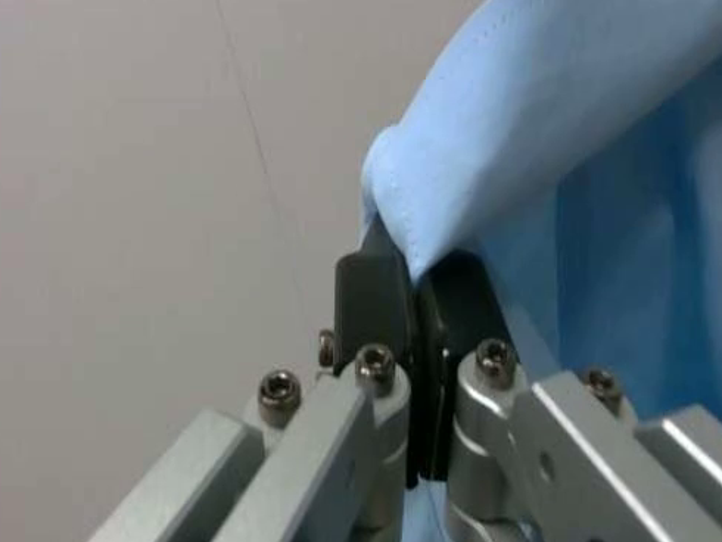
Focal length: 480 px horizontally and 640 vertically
closest to lens, pixel (374,318) or pixel (276,251): pixel (374,318)
pixel (398,363) depth: 10.1 cm
nearer item, pixel (454,358) vs pixel (341,155): pixel (454,358)
pixel (6,159) camera distance: 57.5 cm
distance between pixel (374,318) and pixel (454,358): 1.9 cm
